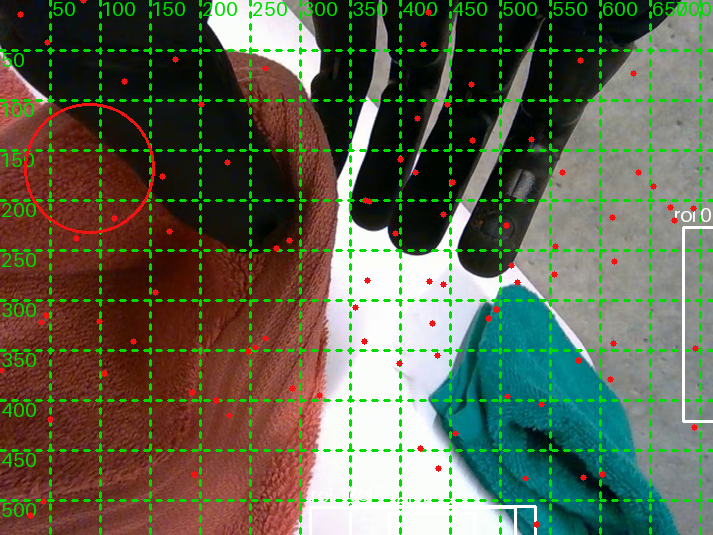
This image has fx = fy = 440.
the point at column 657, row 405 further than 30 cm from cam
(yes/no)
yes
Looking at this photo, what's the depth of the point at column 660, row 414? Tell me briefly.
I'd say 60.9 cm.
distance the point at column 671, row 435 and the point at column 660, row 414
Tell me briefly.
About 3.7 cm apart.
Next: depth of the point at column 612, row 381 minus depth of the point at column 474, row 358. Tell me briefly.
30.4 cm, approximately.
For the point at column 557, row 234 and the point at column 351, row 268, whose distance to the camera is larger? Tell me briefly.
The point at column 557, row 234, I'd say.
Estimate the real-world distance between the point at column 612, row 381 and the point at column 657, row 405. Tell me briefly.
Estimated: 6.5 cm.
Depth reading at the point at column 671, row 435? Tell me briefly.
About 61.3 cm.
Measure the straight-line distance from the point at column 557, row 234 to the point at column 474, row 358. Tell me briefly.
Approximately 34.4 cm.
